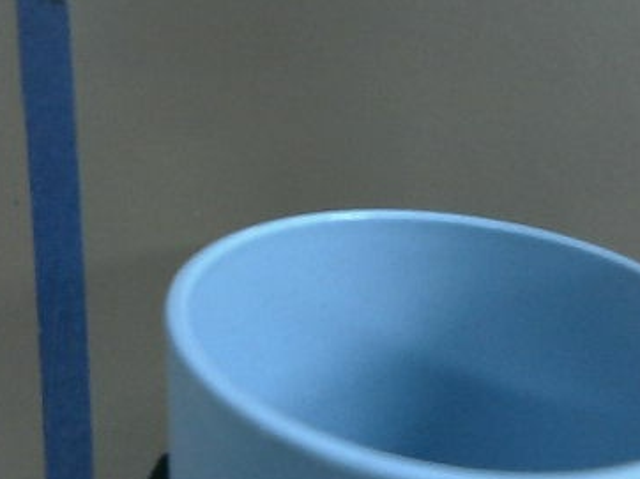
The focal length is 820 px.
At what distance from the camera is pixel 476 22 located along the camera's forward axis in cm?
17.5

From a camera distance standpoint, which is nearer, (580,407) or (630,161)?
(580,407)

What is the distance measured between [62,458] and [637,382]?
12.2 cm

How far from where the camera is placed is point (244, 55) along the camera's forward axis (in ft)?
0.560

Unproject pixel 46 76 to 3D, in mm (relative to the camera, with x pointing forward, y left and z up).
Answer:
(167, 56, 33)

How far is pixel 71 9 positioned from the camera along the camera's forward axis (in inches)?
6.50

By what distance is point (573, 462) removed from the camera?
124mm

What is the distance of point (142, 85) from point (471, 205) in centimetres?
7.6

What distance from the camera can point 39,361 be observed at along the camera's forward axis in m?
0.179

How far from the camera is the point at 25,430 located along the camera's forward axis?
18.2 cm

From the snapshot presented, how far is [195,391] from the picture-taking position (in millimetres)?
99

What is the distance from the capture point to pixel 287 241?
0.400ft

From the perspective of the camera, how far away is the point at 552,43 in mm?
178

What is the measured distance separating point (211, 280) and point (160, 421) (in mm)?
78

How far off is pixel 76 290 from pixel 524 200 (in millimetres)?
100

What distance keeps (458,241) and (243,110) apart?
68 mm

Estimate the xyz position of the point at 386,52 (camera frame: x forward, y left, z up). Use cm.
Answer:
(17.4, -1.4, 4.0)

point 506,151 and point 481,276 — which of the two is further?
point 506,151

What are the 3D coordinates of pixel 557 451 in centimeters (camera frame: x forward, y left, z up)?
(12.5, -3.6, -3.2)

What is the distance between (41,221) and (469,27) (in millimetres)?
100
